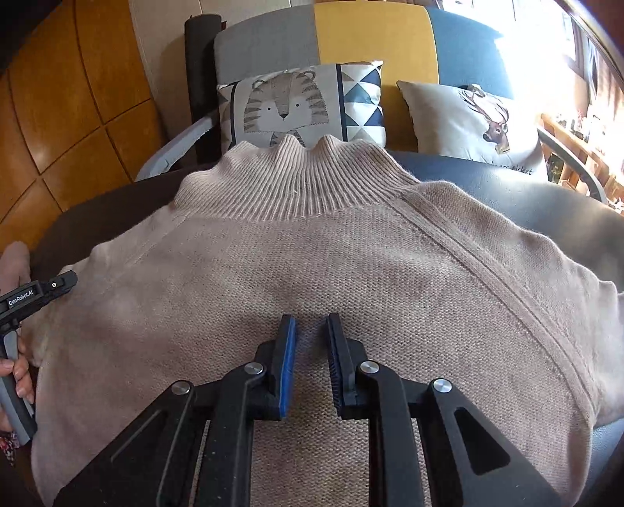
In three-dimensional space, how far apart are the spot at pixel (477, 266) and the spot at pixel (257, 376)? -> about 14.5 centimeters
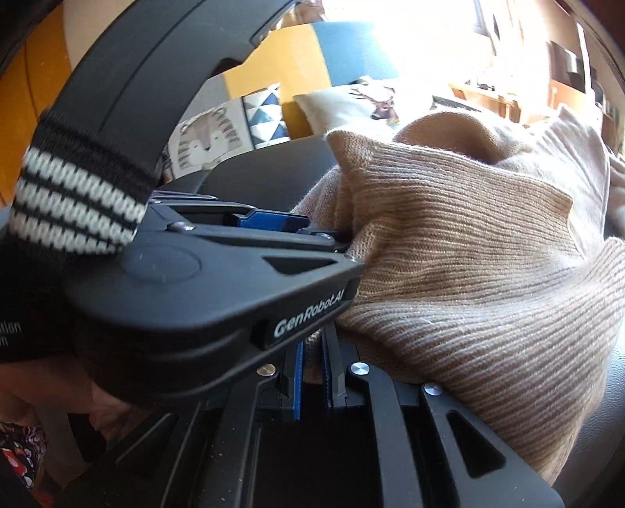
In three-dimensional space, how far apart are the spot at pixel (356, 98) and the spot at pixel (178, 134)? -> about 65.2 centimeters
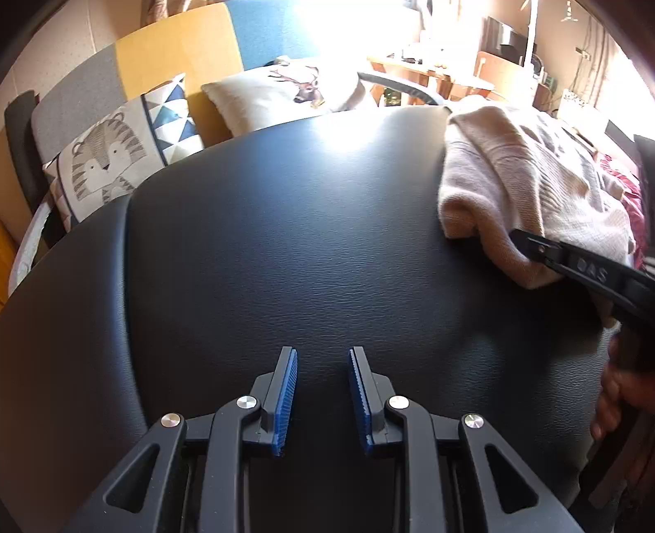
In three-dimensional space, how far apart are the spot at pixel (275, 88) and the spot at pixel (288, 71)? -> about 9.1 centimeters
